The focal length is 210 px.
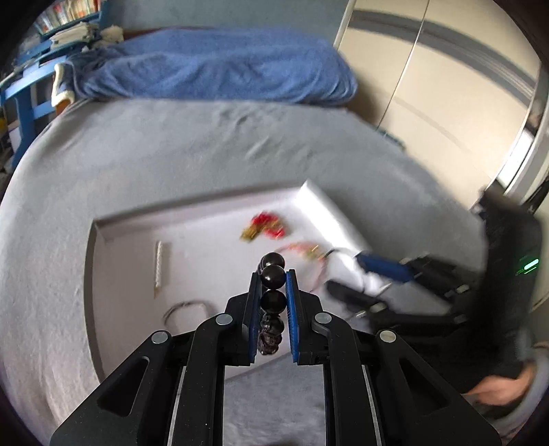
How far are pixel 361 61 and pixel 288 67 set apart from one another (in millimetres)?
1041

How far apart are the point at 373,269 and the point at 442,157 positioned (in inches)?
50.98

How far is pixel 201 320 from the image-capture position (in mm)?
172

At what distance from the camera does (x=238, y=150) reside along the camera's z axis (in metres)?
0.399

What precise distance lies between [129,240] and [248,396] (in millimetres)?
206

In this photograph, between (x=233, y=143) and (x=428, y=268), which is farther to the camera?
(x=233, y=143)

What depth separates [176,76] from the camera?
0.585 meters

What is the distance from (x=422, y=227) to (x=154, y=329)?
0.481 m

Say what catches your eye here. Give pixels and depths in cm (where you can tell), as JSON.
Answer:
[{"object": "pale bar", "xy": [159, 264], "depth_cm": 19.7}, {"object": "wardrobe", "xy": [446, 86]}, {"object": "black bead bracelet", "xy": [273, 274]}]

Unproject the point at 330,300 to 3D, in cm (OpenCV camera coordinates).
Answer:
(6.1, 8.1, 21.6)

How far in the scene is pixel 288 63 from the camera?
72.7cm

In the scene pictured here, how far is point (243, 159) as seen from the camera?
37.9 cm

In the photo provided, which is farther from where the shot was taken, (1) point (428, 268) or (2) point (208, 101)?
(2) point (208, 101)

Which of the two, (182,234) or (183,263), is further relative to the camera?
(182,234)

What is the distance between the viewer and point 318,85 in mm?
751

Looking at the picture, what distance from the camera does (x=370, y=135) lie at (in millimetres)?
723

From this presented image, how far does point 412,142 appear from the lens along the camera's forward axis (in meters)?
1.109

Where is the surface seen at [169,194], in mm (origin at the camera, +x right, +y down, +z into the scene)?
(-153, -48, 277)
